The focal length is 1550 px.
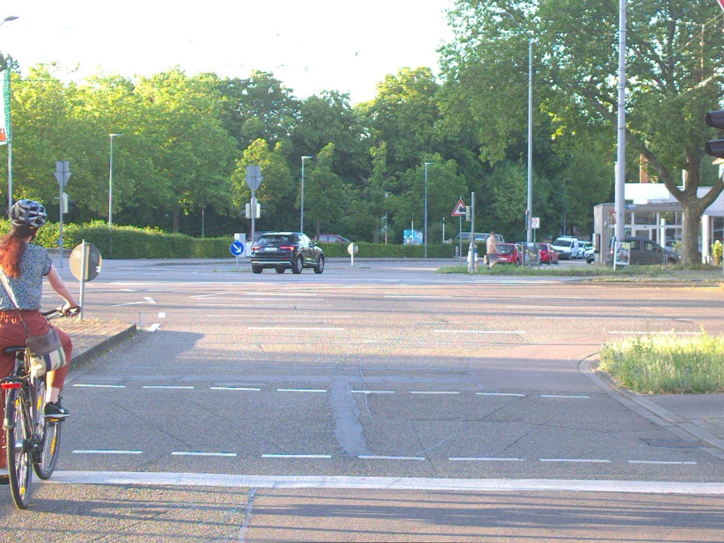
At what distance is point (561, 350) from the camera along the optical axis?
22211 mm

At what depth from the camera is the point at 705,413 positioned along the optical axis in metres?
14.9

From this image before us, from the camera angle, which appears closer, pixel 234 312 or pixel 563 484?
pixel 563 484

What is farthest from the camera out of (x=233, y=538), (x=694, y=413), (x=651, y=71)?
(x=651, y=71)

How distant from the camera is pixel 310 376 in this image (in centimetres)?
1745

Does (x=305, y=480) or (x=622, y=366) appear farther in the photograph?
(x=622, y=366)

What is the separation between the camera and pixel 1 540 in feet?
26.5

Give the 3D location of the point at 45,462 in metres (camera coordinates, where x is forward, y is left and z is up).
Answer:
(9.48, 1.94, -1.16)

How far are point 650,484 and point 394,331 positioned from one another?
14.5 metres

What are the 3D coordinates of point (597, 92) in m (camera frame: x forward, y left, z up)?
(69.65, -10.61, 7.99)

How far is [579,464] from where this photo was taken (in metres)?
11.4

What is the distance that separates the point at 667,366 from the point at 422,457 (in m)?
6.62

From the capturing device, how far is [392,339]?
23708 millimetres

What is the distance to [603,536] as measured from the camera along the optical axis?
8547 mm

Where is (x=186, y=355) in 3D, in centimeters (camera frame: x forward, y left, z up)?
(1982, 225, -107)

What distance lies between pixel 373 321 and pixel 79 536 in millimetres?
18623

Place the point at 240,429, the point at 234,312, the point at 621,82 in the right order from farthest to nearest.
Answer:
1. the point at 621,82
2. the point at 234,312
3. the point at 240,429

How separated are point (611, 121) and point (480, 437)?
62881 millimetres

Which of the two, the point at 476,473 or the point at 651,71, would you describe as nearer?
the point at 476,473

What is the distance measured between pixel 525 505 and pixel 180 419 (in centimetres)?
480

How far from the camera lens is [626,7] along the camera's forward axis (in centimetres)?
6757

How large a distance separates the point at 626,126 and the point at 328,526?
211ft

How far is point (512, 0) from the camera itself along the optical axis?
218ft
